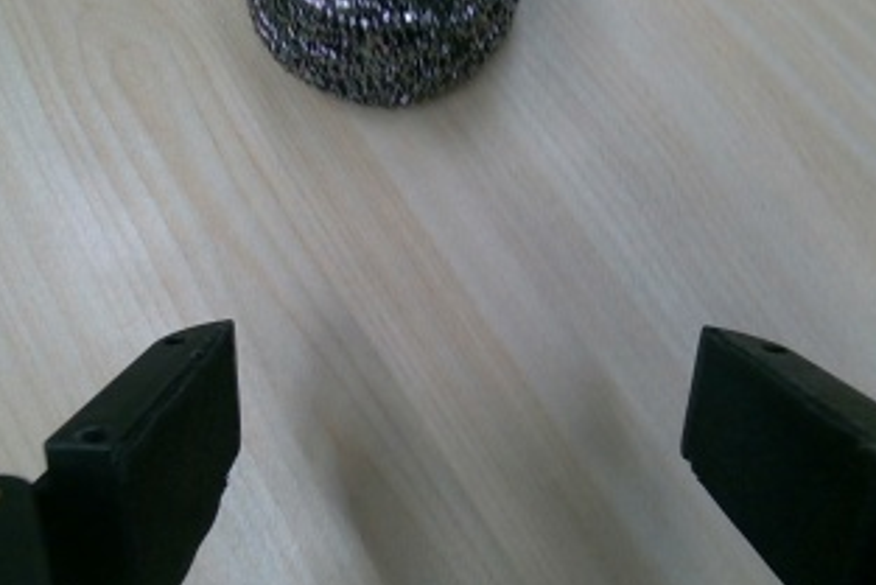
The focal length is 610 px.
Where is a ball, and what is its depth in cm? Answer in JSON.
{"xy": [384, 29], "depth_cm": 11.1}
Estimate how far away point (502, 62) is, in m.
0.14
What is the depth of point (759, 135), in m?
0.13
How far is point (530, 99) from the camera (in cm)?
13.3
